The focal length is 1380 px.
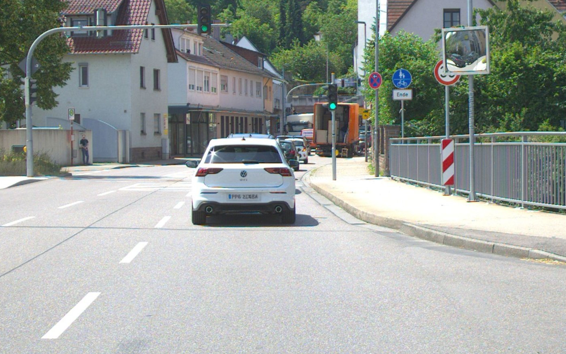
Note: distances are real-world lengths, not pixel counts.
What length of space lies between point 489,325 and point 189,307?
2.75 metres

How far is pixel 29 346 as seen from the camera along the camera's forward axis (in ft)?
33.6

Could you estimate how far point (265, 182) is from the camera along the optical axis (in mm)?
22369

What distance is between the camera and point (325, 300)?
41.7ft

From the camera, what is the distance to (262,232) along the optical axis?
21125 mm

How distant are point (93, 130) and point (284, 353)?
67233mm

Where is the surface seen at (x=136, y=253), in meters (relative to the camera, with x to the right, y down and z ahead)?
(-1.88, 0.97, 17.72)

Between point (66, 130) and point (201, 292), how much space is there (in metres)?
59.7

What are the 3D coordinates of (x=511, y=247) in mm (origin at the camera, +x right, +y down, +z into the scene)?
(2822, 862, 17013)

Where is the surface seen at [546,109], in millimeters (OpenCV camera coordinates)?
(8778, -2225, 45879)

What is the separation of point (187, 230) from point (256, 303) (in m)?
8.92

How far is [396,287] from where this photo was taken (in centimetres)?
1373

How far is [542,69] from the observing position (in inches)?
1807

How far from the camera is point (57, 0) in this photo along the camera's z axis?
5251cm

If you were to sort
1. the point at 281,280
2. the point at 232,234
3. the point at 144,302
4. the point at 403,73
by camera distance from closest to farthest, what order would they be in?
the point at 144,302 → the point at 281,280 → the point at 232,234 → the point at 403,73

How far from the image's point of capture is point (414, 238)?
19848mm

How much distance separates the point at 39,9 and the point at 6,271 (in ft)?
123

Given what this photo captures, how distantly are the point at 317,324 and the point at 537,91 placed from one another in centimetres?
3573

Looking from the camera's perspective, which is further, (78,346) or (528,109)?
(528,109)

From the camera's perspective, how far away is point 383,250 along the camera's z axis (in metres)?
17.7

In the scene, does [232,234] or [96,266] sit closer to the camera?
[96,266]

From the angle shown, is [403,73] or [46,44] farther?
[46,44]

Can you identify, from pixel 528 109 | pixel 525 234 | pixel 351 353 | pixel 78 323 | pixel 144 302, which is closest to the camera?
pixel 351 353
